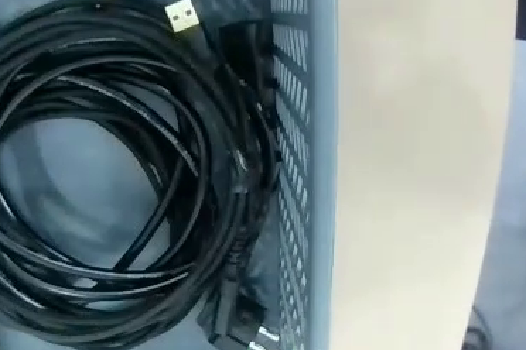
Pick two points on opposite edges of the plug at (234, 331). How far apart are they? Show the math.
Physical size ~ 3.5 cm
Edge pixels: (219, 347), (261, 305)
Size in pixels = sqrt((261 - 219)**2 + (347 - 305)**2) = 59 px
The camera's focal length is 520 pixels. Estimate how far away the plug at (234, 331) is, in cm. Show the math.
Distance = focal length * physical size / size in pixels = 520 * 3.5 / 59 = 30.8 cm
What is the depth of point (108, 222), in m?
0.301
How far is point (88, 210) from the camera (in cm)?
29.7
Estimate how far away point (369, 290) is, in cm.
32.3
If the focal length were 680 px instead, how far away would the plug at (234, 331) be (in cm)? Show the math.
Distance = focal length * physical size / size in pixels = 680 * 3.5 / 59 = 40.3 cm
